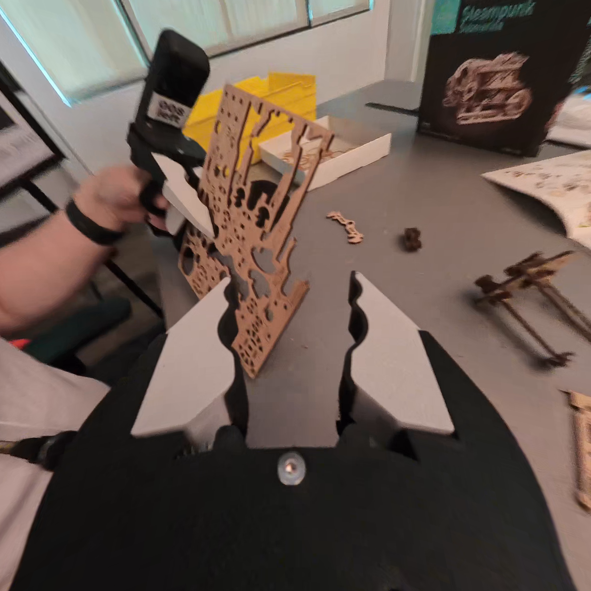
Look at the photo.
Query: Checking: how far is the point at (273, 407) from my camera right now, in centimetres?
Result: around 19.7 centimetres
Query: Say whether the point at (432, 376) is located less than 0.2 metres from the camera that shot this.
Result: yes
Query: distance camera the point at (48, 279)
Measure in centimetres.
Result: around 32.3 centimetres
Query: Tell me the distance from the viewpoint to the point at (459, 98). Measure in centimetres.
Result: around 37.6 centimetres
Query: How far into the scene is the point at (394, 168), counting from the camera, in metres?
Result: around 0.399 metres
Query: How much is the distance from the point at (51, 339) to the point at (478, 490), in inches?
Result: around 24.8 inches
